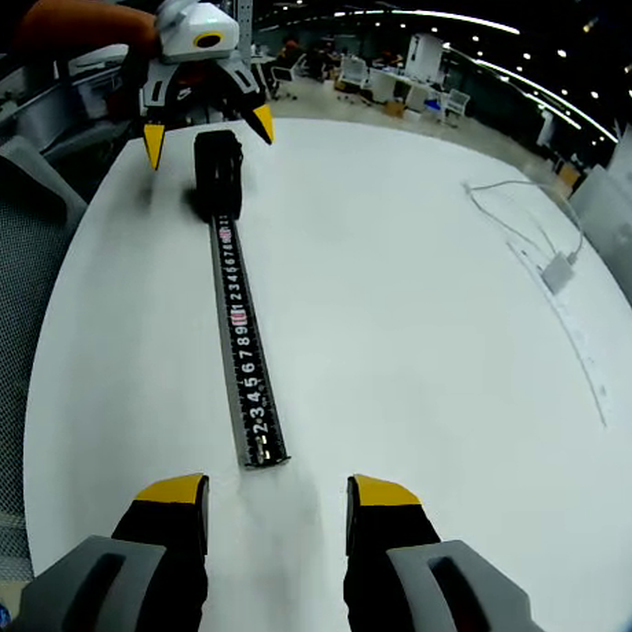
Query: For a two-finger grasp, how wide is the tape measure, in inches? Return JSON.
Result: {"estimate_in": 1.0}
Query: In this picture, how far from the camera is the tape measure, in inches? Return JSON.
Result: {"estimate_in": 6.7}
